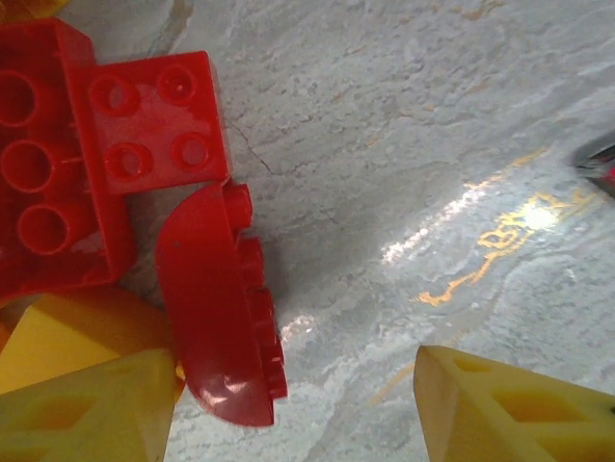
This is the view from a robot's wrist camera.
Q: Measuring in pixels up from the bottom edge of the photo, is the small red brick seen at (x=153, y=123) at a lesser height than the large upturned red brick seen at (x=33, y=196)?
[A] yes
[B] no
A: [B] no
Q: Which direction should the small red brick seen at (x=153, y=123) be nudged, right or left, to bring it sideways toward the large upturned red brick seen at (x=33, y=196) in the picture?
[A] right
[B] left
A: [B] left
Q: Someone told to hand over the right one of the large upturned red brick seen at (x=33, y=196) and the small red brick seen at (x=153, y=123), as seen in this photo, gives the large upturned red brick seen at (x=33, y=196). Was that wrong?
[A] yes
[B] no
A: [A] yes
